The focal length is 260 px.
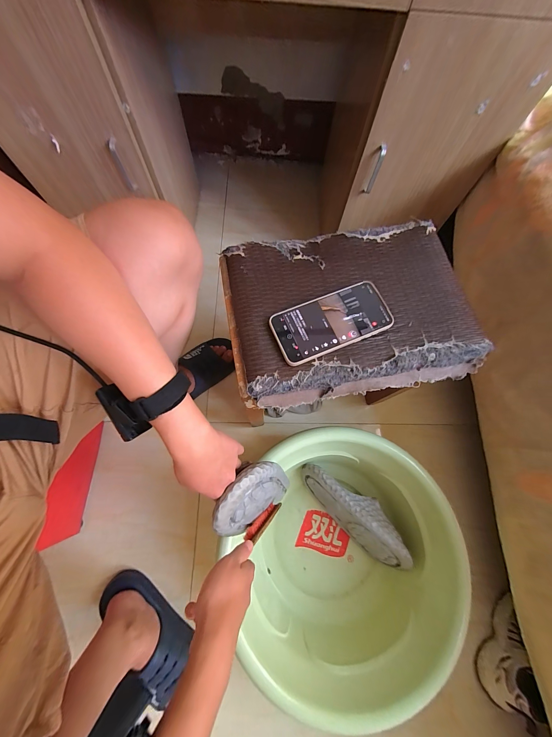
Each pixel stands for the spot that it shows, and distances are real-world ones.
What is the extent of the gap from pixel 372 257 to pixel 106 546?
865 millimetres

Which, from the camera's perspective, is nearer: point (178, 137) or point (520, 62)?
point (520, 62)

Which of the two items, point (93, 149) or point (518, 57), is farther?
point (93, 149)

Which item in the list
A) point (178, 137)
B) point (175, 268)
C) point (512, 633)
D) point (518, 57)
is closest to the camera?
point (175, 268)

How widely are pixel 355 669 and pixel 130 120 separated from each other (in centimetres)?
114.1

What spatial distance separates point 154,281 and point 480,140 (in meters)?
0.727

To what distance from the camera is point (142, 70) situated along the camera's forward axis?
2.107 feet

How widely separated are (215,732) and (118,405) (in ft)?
2.491

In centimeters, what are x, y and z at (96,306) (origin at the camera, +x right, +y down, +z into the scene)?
(-16.7, -5.7, 24.1)

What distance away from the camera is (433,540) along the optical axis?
544 millimetres

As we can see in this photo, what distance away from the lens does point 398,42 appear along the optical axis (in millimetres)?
437

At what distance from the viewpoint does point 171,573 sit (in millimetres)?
616

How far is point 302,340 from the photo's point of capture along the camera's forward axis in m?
0.355

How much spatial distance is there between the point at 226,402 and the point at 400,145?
0.758 meters

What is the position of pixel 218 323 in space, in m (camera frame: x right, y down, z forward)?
(-0.185, -0.146, 0.843)

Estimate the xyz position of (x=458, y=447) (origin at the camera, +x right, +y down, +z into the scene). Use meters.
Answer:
(0.522, 0.226, 0.745)

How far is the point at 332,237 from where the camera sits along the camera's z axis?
1.410 ft

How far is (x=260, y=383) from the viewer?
34.4cm

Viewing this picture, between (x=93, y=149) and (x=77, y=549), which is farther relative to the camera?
(x=77, y=549)

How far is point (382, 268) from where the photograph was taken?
0.407 meters

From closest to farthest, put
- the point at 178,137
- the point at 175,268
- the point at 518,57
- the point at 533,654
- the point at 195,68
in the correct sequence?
the point at 175,268 → the point at 518,57 → the point at 533,654 → the point at 178,137 → the point at 195,68

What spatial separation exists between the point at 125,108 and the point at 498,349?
0.892 metres

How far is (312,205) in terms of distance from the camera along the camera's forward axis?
39.22 inches
